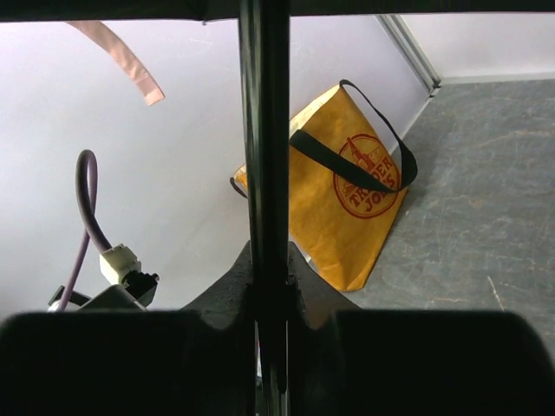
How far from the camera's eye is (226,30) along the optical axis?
2.120 ft

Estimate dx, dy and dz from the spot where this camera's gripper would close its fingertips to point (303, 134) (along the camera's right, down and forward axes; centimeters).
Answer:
(4.6, -13.8, 40.1)

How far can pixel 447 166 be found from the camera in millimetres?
650

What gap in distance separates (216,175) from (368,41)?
0.459 meters

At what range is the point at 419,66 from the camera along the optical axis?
0.818m

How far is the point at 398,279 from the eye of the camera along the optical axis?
23.18 inches

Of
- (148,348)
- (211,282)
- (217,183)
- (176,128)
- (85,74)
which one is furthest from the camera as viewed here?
(211,282)

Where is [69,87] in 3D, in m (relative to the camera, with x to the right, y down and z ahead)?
(-0.353, -0.209, 0.575)

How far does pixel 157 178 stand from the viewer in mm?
675

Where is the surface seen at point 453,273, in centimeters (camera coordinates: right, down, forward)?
(27.6, 10.0, 52.3)

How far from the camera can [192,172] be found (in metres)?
0.699

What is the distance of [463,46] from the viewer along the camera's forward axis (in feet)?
2.301

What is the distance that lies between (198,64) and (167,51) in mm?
58

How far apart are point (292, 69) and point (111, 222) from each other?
0.485 meters

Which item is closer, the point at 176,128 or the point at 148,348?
the point at 148,348

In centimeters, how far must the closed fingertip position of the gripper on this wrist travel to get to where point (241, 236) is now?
64.2

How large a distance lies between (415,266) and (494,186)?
0.183 m

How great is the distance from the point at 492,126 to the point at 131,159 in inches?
26.91

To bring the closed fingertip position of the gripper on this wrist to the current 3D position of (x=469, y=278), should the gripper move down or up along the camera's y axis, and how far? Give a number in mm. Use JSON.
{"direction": "down", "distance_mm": 86}

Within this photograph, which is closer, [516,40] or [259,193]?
[259,193]

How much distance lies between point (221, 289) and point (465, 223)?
569 mm

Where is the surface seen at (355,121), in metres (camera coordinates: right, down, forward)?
(0.146, -0.160, 0.620)

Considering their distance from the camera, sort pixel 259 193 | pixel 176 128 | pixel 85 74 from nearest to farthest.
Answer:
pixel 259 193 → pixel 85 74 → pixel 176 128

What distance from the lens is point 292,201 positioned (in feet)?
1.968

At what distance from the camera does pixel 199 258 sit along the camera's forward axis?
0.762 meters

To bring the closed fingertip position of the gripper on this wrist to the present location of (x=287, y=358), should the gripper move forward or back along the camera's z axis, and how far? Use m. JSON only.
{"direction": "back", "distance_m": 0.041}

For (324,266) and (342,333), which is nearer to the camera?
(342,333)
